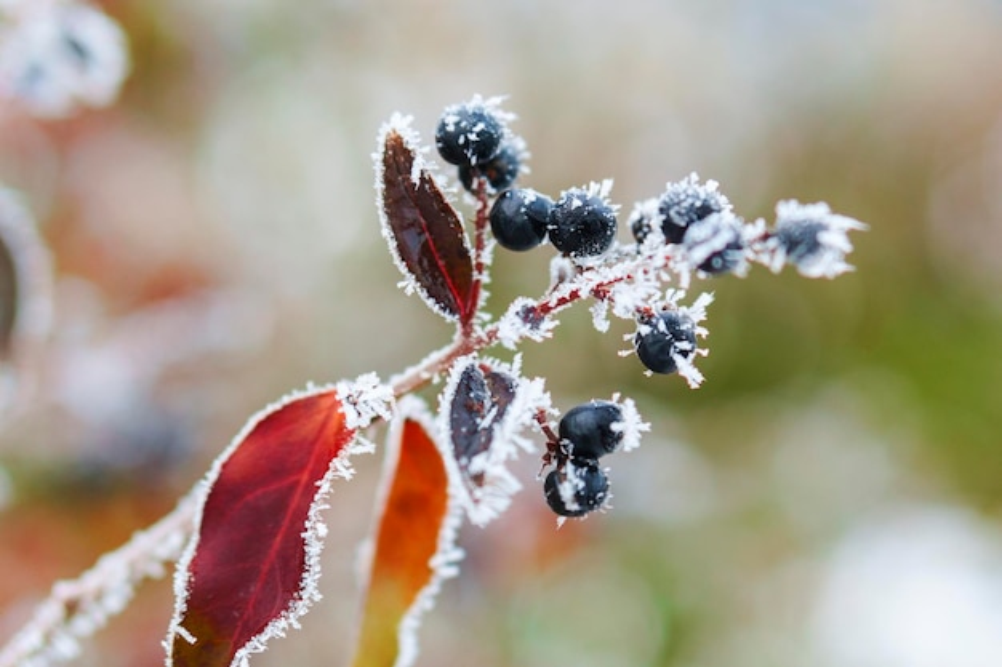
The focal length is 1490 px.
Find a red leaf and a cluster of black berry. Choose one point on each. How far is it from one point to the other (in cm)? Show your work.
Red leaf: pixel (423, 227), depth ≈ 16.2 cm
Cluster of black berry: pixel (521, 205), depth ≈ 15.9 cm
Difference across the image ≈ 1.1 cm
Depth difference = 16.2 - 15.9 = 0.3 cm
Straight-line distance = √(difference across the image² + depth difference²) = √(1.1² + 0.3²) = 1.1 cm
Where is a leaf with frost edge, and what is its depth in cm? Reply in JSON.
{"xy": [415, 176], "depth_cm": 15.9}
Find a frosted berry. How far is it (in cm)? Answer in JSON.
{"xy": [581, 224], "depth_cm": 15.4}
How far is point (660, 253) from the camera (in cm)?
15.2
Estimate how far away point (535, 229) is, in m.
0.16
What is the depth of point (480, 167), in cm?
16.1
